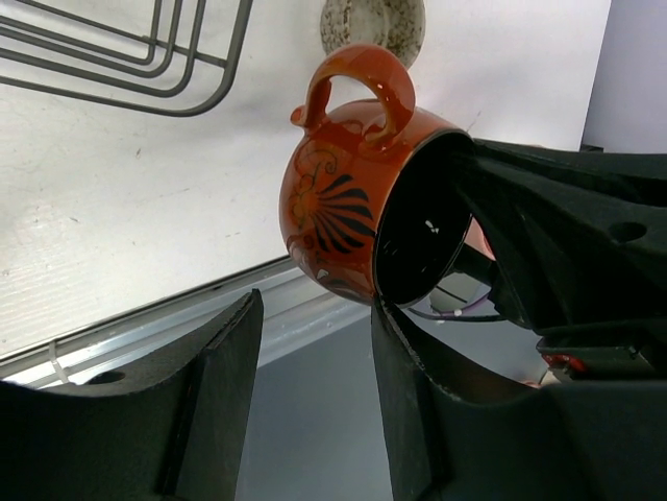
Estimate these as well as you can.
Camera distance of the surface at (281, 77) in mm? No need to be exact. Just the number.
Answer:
298
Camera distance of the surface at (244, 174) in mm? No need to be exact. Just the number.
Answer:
310
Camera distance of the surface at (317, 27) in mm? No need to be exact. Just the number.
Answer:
298
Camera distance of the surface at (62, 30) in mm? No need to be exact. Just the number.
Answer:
222
